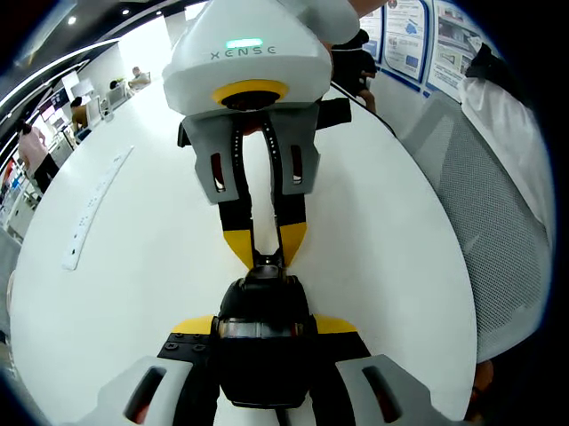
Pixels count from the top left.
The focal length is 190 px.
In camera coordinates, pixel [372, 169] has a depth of 24.5 cm.
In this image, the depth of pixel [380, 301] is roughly 14.8 cm.
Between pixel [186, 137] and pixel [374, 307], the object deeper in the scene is pixel [374, 307].
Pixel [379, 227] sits 19.2 cm from the camera.
